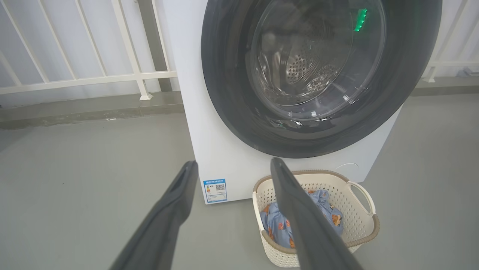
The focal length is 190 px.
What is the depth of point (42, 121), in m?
0.97
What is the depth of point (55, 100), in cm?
105.9
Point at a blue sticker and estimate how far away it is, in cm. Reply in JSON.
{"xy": [215, 186], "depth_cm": 53.9}
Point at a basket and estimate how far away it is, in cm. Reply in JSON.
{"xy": [360, 219], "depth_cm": 45.3}
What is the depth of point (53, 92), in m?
1.03
